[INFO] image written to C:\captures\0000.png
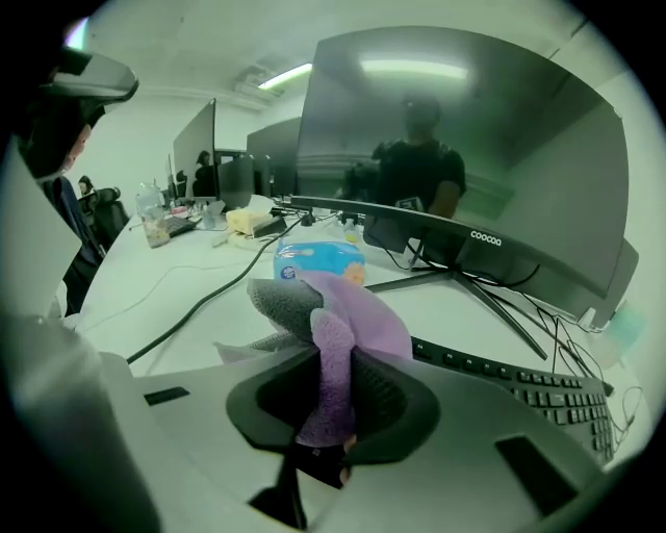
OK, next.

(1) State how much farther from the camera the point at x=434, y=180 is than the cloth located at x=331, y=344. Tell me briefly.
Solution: Just about 0.073m.
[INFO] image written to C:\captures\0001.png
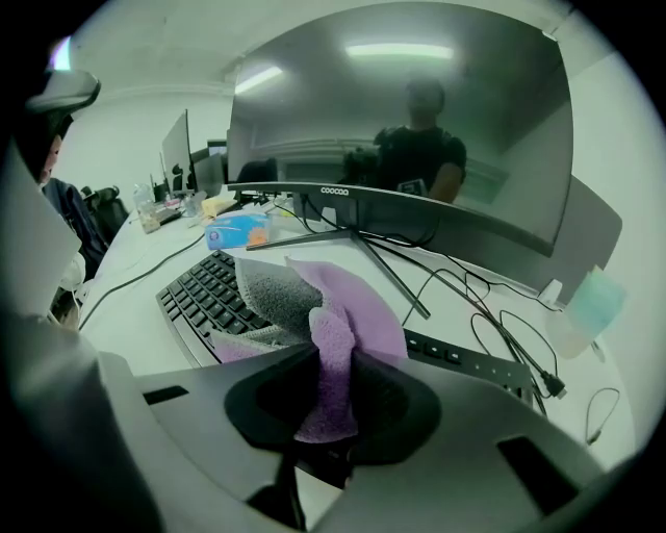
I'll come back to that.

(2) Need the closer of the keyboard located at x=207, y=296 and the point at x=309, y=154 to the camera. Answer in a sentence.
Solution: The keyboard located at x=207, y=296 is nearer the lens.
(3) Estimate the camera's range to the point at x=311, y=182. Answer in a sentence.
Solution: I'd say 0.230m.
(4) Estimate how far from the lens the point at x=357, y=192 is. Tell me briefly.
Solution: Depth: 0.204m.
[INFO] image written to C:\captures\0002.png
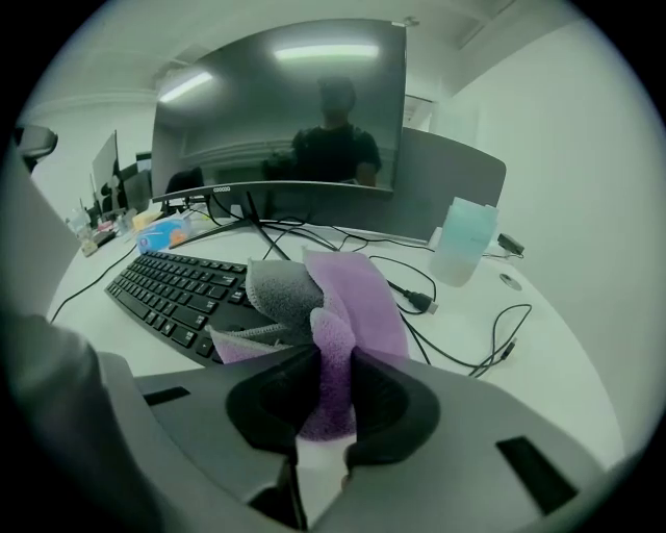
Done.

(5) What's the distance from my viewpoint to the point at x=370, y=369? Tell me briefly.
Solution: 0.076m, roughly.
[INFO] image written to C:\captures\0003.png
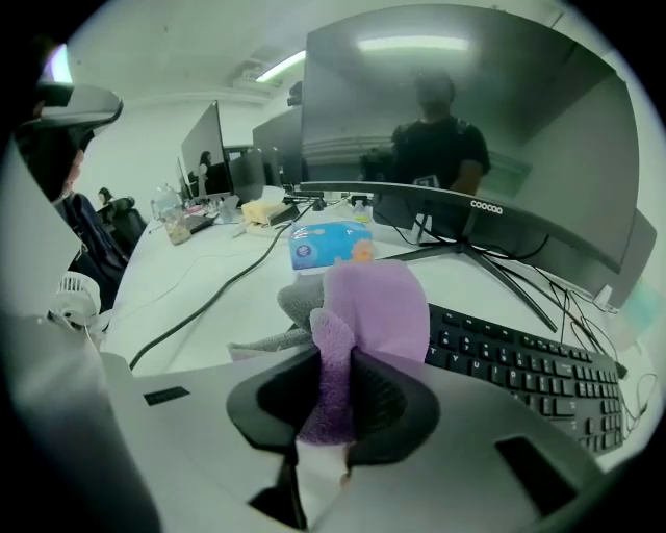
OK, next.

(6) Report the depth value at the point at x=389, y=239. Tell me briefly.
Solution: About 0.332m.
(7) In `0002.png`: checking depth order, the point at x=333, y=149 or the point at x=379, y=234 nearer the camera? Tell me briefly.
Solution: Looks like the point at x=333, y=149.
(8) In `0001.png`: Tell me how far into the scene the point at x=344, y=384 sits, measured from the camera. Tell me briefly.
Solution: Looks like 0.090m.
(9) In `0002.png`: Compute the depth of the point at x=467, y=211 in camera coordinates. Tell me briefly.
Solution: 0.193m or so.
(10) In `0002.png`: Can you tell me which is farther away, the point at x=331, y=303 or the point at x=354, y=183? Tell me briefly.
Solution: The point at x=354, y=183, by depth.
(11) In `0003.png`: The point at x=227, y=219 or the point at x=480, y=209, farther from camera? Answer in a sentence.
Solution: That would be the point at x=227, y=219.
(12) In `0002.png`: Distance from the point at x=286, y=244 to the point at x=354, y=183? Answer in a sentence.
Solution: They're about 0.187m apart.
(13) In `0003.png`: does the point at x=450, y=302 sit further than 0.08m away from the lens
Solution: yep
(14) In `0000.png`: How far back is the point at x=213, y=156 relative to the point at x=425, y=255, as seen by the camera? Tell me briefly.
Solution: 0.061m more distance.
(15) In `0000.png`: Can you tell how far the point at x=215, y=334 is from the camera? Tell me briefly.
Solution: About 0.146m.
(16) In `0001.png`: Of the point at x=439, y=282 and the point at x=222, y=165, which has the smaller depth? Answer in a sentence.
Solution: The point at x=439, y=282 is nearer.
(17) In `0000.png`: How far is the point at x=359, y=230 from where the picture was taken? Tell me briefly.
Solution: Estimated at 0.428m.
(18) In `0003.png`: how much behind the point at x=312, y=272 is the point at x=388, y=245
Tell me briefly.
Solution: By about 0.067m.
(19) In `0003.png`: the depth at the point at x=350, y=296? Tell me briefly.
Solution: 0.111m or so.
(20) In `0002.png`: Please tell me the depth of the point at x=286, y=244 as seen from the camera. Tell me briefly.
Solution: Approximately 0.332m.
